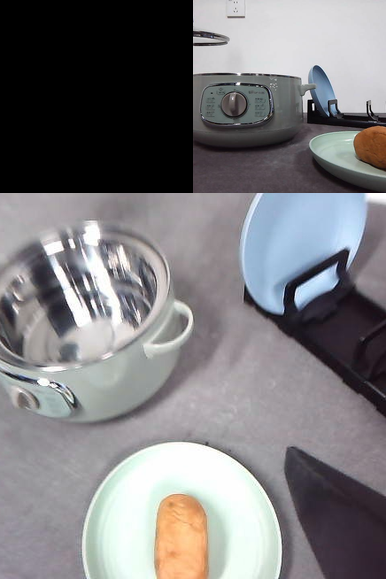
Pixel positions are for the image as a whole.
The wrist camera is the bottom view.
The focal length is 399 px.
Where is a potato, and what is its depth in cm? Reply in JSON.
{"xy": [181, 536], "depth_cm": 37.8}
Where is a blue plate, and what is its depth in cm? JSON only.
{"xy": [302, 229], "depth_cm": 53.0}
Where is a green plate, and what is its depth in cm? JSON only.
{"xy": [123, 508], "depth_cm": 44.7}
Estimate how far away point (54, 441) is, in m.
0.52
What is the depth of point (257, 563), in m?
0.40
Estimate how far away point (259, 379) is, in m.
0.53
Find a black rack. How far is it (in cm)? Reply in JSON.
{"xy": [344, 335], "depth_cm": 53.2}
